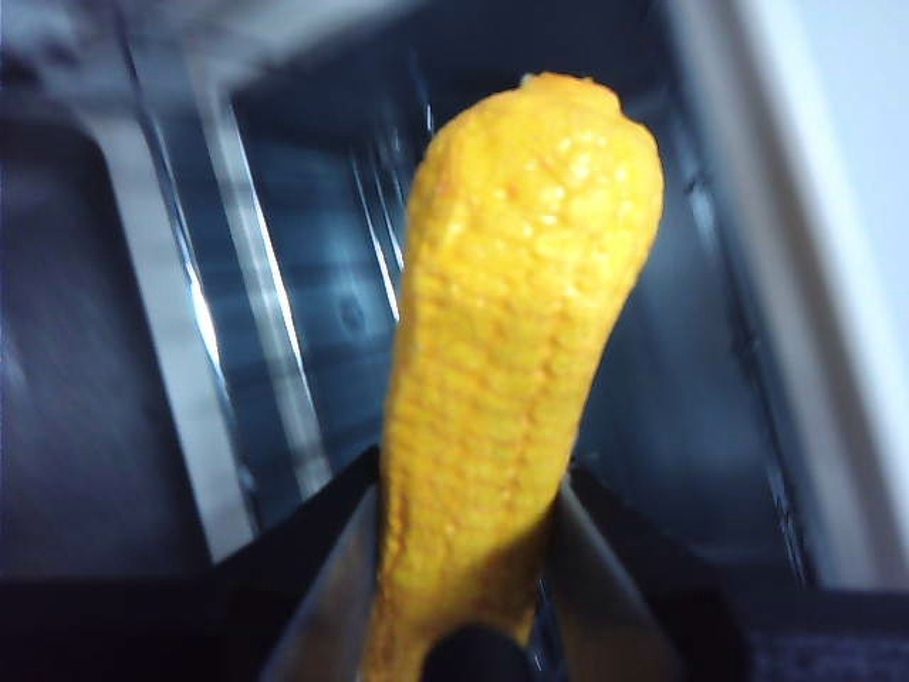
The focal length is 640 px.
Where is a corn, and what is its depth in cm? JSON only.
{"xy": [534, 206], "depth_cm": 8.7}
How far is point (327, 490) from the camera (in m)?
0.107
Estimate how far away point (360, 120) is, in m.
0.259
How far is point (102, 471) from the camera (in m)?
0.196
